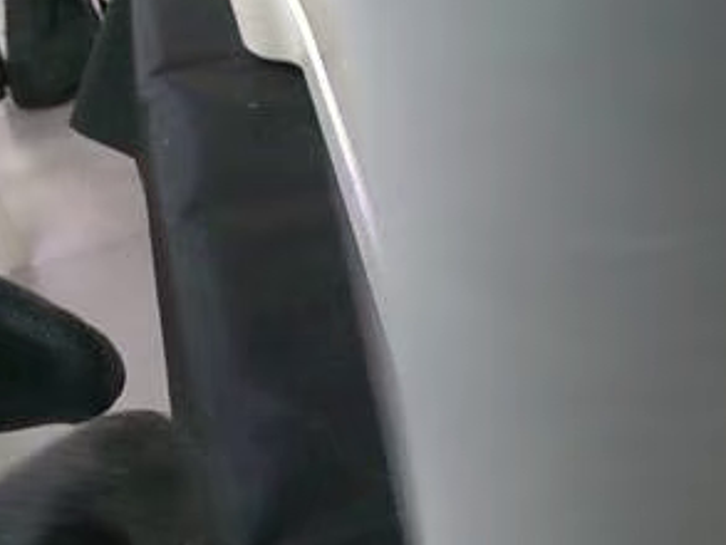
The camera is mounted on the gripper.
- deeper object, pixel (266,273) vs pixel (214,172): pixel (214,172)
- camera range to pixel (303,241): 26.6 centimetres
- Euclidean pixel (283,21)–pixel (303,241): 10.8 centimetres
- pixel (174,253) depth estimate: 27.6 centimetres
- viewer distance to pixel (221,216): 28.2 centimetres
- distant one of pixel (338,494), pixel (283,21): pixel (283,21)
